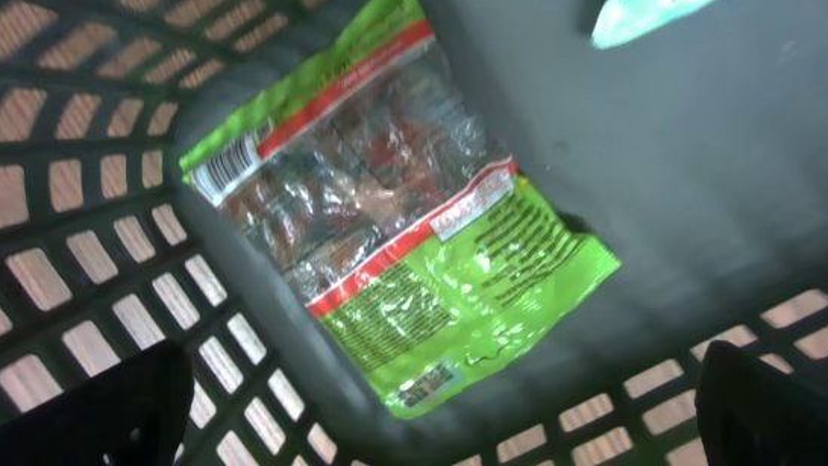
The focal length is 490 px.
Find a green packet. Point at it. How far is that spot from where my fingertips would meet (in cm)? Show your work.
Where the fingertips would meet: pixel (431, 369), depth: about 9.5 cm
Green packet: pixel (360, 176), depth: about 21.7 cm
Forward = object depth - fingertip depth = 21.7 - 9.5 = 12.2 cm
Right of the fingertips: about -3.3 cm
Down from the fingertips: about -4.1 cm
Total distance = sqrt(forward^2 + right^2 + down^2) = sqrt(12.2^2 + (-3.3)^2 + (-4.1)^2) = 13.3 cm
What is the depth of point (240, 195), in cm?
22.6
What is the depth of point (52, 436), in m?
0.063
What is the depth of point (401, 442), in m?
0.272
